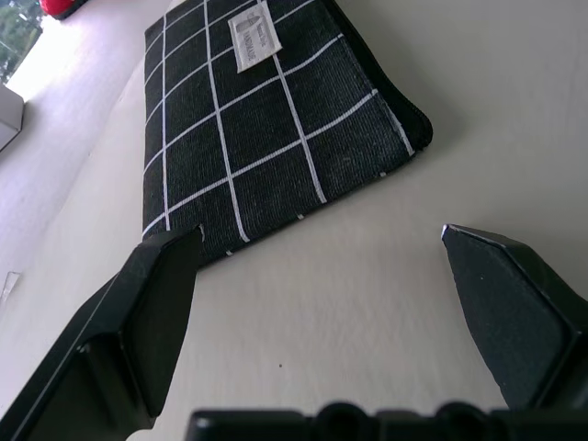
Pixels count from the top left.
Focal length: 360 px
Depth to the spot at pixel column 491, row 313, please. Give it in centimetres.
7.8
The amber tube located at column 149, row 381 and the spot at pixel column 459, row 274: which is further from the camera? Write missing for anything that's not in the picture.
missing
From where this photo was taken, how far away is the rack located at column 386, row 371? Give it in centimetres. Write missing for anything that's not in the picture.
missing
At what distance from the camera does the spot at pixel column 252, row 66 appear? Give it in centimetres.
17.8
